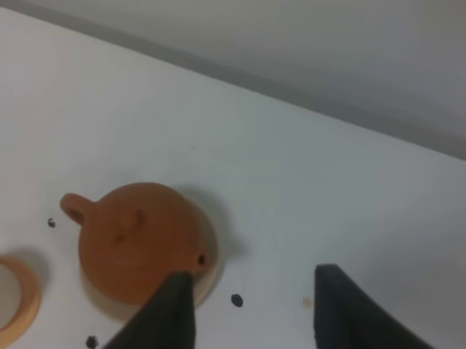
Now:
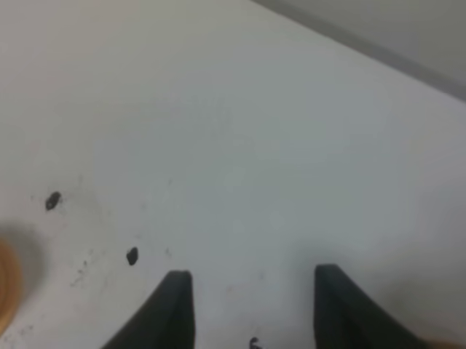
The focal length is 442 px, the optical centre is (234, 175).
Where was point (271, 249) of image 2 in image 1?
[61, 163]
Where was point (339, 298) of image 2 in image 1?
on the gripper
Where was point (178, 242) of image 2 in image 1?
[3, 170]
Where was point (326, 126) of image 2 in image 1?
[99, 89]
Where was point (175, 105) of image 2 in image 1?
[1, 92]
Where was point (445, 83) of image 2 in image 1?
[187, 52]
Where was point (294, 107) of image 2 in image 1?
[79, 81]
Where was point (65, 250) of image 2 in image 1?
out of view
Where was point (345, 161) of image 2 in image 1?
[109, 107]
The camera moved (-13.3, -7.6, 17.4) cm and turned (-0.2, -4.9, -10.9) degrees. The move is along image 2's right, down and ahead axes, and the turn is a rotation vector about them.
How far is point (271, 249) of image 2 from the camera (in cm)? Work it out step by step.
In image 1: (61, 163)
Lens distortion: small
Corrected for the turn = (61, 163) rotated by (0.2, 4.9, 10.9) degrees = (108, 134)
Disparity in x = 108 - 271 = -163 px
Pixels from centre = 108 - 234 = -126 px
Depth = (focal length * move right - pixels from centre * move ahead) / disparity = (442 * (-13.3) - (-126) * 17.4) / (-163) = (-5878.6 - (-2192.4)) / (-163) = -3686.2 / (-163) = 22.6 cm
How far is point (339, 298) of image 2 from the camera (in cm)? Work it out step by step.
In image 1: it moves with the camera, so can't triangulate
Depth by eye ≈ 9.5 cm
